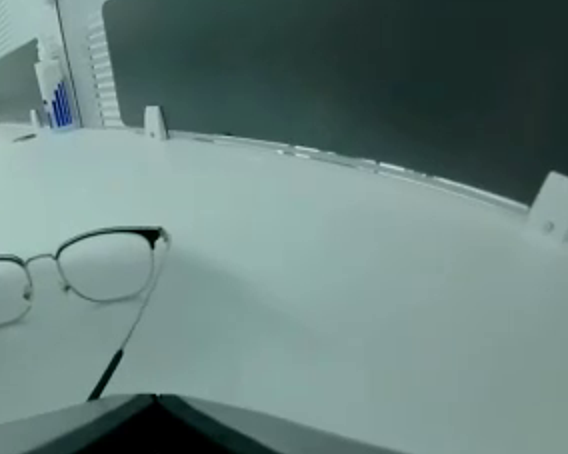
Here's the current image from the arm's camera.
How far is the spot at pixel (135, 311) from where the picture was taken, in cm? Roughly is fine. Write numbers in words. sixteen centimetres
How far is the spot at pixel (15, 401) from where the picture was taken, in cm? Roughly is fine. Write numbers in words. nine centimetres
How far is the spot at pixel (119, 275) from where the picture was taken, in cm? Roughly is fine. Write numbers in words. eighteen centimetres
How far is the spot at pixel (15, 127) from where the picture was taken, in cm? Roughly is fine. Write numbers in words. seventy-four centimetres
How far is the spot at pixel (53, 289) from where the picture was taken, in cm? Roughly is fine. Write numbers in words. sixteen centimetres
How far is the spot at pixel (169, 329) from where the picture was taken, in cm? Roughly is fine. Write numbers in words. fifteen centimetres
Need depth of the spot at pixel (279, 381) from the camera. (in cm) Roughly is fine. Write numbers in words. fourteen centimetres
